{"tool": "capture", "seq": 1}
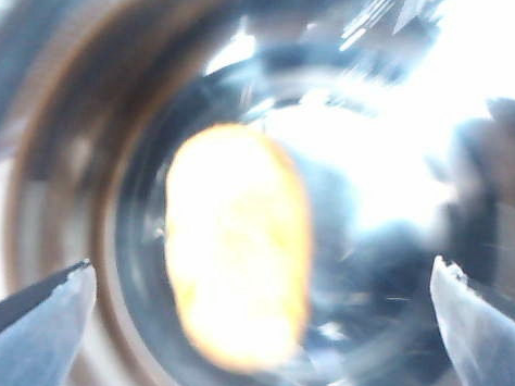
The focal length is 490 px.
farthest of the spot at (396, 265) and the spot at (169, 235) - The spot at (396, 265)
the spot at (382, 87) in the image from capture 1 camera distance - 22.2 cm
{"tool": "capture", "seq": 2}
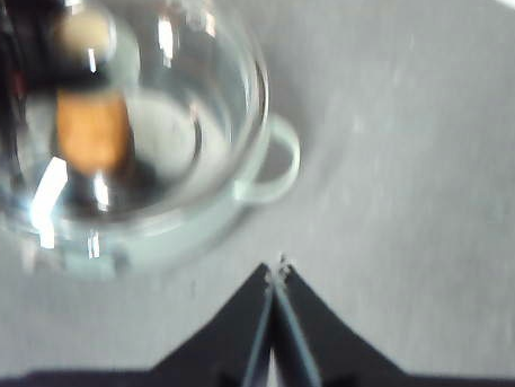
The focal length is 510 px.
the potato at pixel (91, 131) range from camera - 39.4 cm
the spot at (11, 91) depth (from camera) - 34.3 cm
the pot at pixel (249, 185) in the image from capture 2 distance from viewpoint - 39.6 cm
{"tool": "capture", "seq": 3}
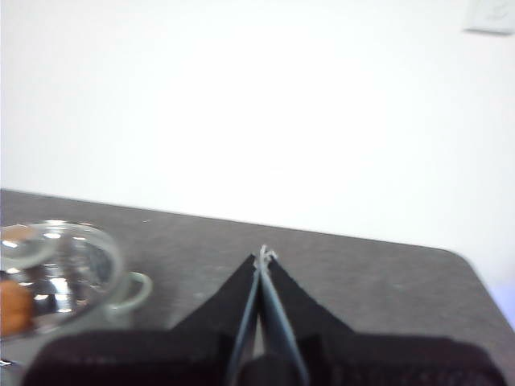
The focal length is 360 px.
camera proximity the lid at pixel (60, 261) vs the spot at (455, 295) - The lid at pixel (60, 261)
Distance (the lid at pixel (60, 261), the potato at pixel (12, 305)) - 10.4 cm
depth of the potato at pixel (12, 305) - 42.9 cm
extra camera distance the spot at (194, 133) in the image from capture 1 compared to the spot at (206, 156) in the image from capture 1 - 5.7 cm
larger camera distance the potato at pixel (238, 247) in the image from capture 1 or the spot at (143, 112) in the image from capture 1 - The spot at (143, 112) in the image from capture 1
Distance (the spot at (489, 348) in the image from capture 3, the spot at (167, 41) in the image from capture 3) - 79.4 cm
